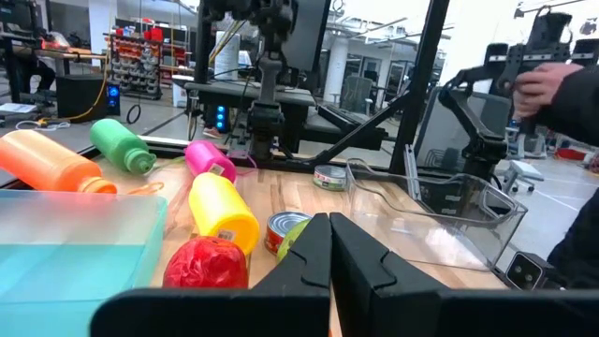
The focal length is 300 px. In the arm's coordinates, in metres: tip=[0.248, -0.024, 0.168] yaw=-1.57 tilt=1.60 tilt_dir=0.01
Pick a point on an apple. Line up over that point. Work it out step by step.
Apple: pixel (207, 263)
Going straight down, the gripper lands: below the picture
Offset right in the picture ≈ -0.081 m
Offset up in the picture ≈ 0.138 m
Picture right, in the arm's axes = (cos(yaw), sin(yaw)) = (cos(-1.57), sin(-1.57)) = (0.001, -1.000)
Picture up, in the arm's axes = (-sin(yaw), cos(yaw)) = (1.000, 0.001)
Move = offset right × picture right + offset up × picture up = -0.081 × (0.001, -1.000) + 0.138 × (1.000, 0.001) = (0.138, 0.081) m
New position = tip + move = (0.248, -0.024) + (0.138, 0.081) = (0.386, 0.057) m
Distance to move = √(0.138² + 0.081²) = 0.160 m
Lined up already (within 0.02 m)? 0.160 ≥ 0.02, so no
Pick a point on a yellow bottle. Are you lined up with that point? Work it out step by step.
Yellow bottle: pixel (226, 219)
Going straight down, the gripper lands: below the picture
Offset right in the picture ≈ -0.085 m
Offset up in the picture ≈ 0.225 m
Picture right, in the arm's axes = (cos(yaw), sin(yaw)) = (cos(-1.57), sin(-1.57)) = (0.001, -1.000)
Picture up, in the arm's axes = (-sin(yaw), cos(yaw)) = (1.000, 0.001)
Move = offset right × picture right + offset up × picture up = -0.085 × (0.001, -1.000) + 0.225 × (1.000, 0.001) = (0.225, 0.085) m
New position = tip + move = (0.248, -0.024) + (0.225, 0.085) = (0.473, 0.061) m
Distance to move = √(0.225² + 0.085²) = 0.241 m
Lined up (within 0.02 m)? 0.241 ≥ 0.02, so no
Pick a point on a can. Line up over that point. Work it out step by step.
Can: pixel (284, 220)
Going straight down, the gripper lands: below the picture
Offset right in the picture ≈ -0.016 m
Offset up in the picture ≈ 0.305 m
Picture right, in the arm's axes = (cos(yaw), sin(yaw)) = (cos(-1.57), sin(-1.57)) = (0.001, -1.000)
Picture up, in the arm's axes = (-sin(yaw), cos(yaw)) = (1.000, 0.001)
Move = offset right × picture right + offset up × picture up = -0.016 × (0.001, -1.000) + 0.305 × (1.000, 0.001) = (0.305, 0.016) m
New position = tip + move = (0.248, -0.024) + (0.305, 0.016) = (0.553, -0.008) m
Distance to move = √(0.305² + 0.016²) = 0.305 m
Lined up already (within 0.02 m)? 0.305 ≥ 0.02, so no
